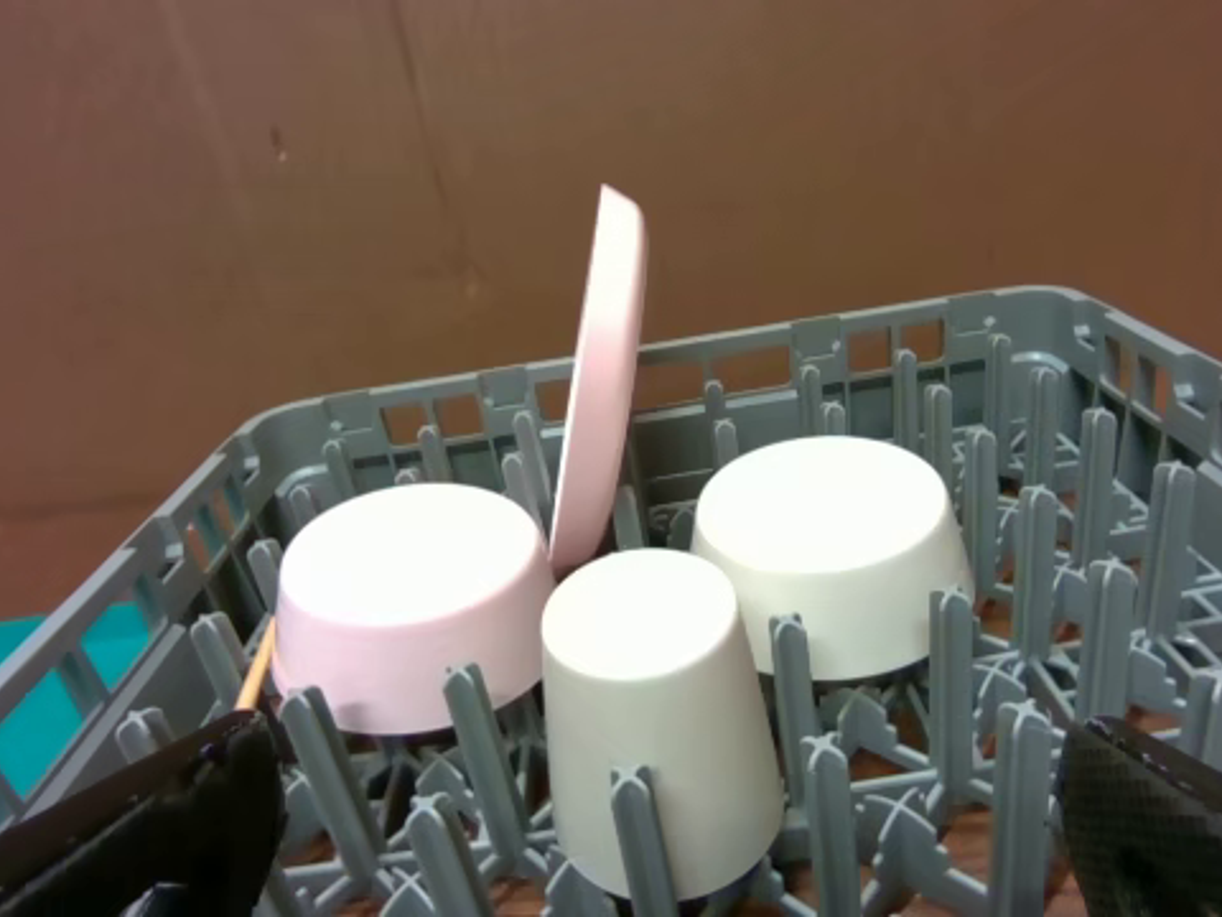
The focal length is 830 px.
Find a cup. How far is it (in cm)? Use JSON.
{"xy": [653, 689], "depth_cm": 21.1}
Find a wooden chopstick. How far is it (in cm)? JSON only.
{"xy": [260, 671], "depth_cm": 31.8}
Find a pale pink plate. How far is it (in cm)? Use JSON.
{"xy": [612, 309], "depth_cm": 31.2}
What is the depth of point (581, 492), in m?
0.319
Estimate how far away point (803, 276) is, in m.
0.578
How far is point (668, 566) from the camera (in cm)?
24.6
